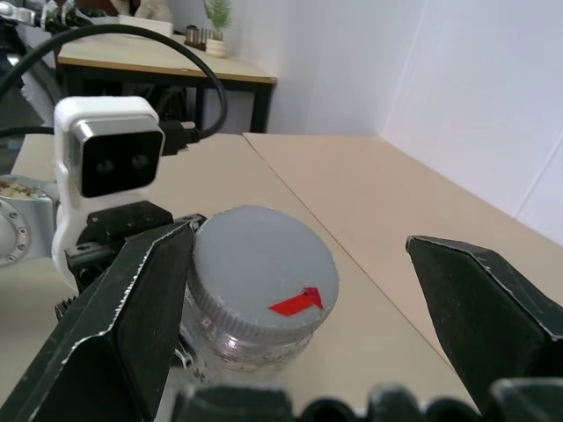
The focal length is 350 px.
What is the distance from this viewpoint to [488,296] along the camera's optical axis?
0.068m

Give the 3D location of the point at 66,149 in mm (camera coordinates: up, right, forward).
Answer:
(28, -97, 161)

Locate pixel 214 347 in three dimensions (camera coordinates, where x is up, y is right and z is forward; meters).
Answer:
(-0.042, -0.018, 0.104)

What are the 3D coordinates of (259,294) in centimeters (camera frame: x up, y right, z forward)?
(-2.3, -0.4, 9.4)

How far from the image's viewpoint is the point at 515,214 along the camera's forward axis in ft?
2.305

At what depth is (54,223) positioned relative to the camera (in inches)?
9.54

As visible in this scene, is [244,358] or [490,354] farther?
[244,358]

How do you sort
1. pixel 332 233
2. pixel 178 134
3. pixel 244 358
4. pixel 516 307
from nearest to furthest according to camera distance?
pixel 516 307, pixel 244 358, pixel 178 134, pixel 332 233

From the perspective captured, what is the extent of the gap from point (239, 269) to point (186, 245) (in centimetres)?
1.7

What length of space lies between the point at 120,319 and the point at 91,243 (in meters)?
0.138

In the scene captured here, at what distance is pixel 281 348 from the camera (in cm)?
9.7

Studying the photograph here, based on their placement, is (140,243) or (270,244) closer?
(140,243)

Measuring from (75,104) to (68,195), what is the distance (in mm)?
46

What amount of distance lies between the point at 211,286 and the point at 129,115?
0.112 metres

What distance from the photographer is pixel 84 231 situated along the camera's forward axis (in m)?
0.184

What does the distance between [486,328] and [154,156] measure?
16.2 cm

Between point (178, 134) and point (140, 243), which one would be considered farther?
point (178, 134)

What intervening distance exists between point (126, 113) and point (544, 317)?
17.2 centimetres

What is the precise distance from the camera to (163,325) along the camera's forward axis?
74mm

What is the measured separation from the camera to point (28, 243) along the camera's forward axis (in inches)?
9.49

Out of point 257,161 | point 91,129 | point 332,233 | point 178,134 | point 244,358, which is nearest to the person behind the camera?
point 244,358

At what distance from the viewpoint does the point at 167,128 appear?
0.208 metres

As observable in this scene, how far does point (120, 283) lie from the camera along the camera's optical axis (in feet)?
0.209
